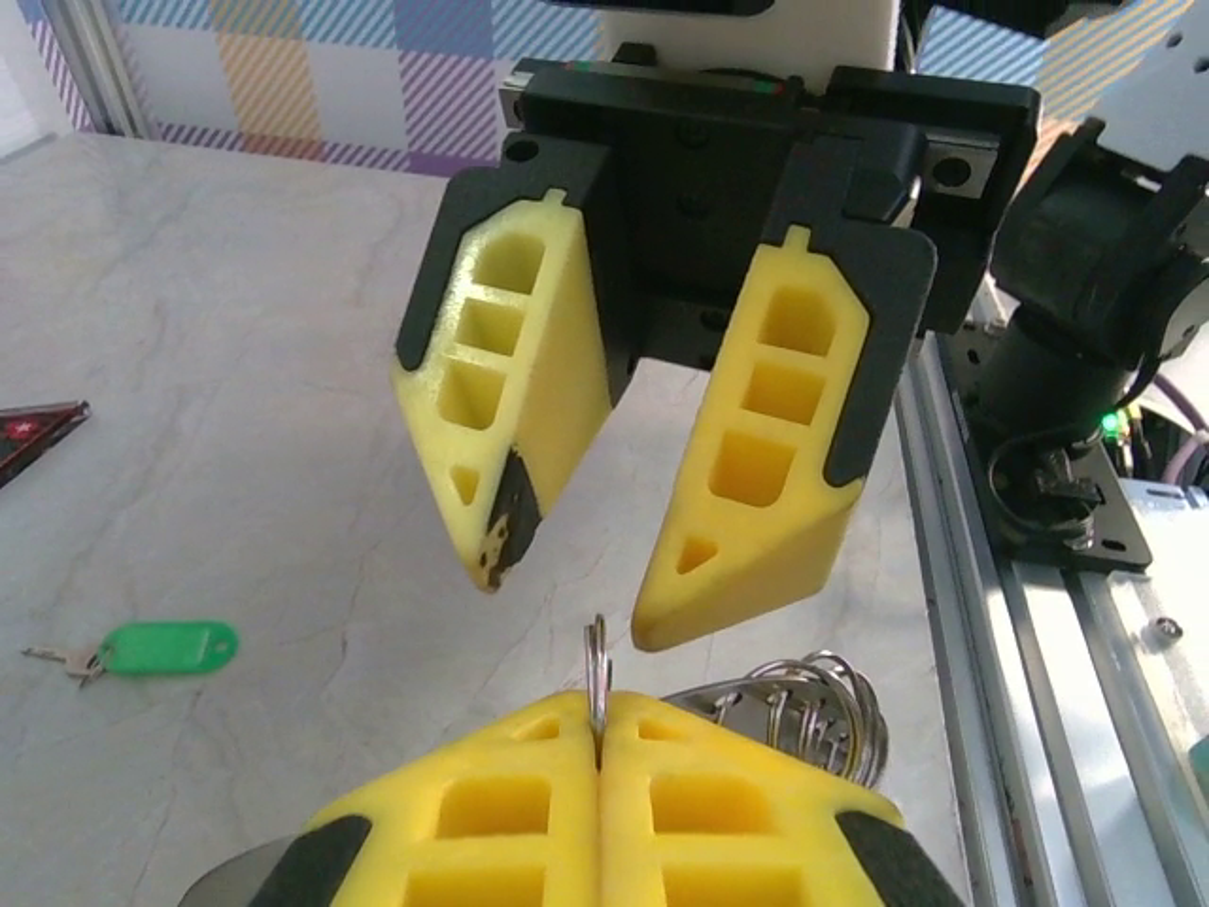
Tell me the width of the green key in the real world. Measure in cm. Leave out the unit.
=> 2.0
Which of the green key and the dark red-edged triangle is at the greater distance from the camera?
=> dark red-edged triangle
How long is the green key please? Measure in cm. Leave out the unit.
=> 5.1
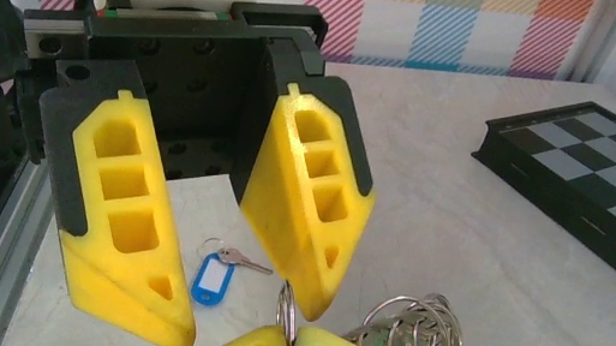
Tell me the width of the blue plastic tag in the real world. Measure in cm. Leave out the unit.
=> 2.3
